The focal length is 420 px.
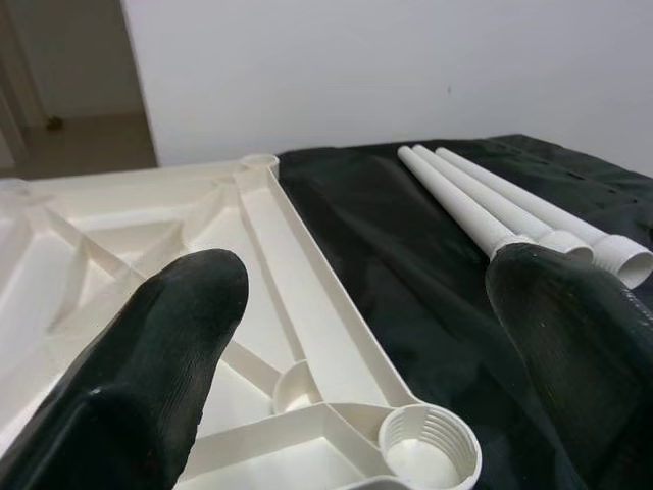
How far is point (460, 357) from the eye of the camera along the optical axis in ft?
0.947

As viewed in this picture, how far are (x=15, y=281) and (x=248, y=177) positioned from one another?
0.276 m

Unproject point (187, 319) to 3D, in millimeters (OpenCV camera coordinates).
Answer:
(-25, 14, 71)

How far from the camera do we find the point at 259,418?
24.7 cm

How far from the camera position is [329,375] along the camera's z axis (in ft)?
0.874

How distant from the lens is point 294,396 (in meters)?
0.255

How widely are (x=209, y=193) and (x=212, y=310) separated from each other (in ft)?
1.469

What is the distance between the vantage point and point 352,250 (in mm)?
407

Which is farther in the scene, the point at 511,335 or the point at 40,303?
the point at 40,303

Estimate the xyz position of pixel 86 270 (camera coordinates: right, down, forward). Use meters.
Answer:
(-0.225, 0.026, 0.370)

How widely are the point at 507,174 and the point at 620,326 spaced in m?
0.563

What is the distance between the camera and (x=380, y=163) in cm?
60.5

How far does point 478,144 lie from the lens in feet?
2.271

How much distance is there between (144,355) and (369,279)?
31.5 centimetres

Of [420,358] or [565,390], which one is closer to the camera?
[565,390]

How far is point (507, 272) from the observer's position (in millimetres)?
92

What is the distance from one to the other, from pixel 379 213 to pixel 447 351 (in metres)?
0.221

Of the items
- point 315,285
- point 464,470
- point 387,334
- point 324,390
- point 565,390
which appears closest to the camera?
point 565,390

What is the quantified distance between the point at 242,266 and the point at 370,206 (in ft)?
1.339

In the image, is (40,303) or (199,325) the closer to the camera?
(199,325)

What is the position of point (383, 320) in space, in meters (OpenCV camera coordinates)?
(0.042, 0.062, 0.322)

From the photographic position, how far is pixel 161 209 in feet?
1.576

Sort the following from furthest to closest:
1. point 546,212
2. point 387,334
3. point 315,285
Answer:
point 546,212
point 315,285
point 387,334
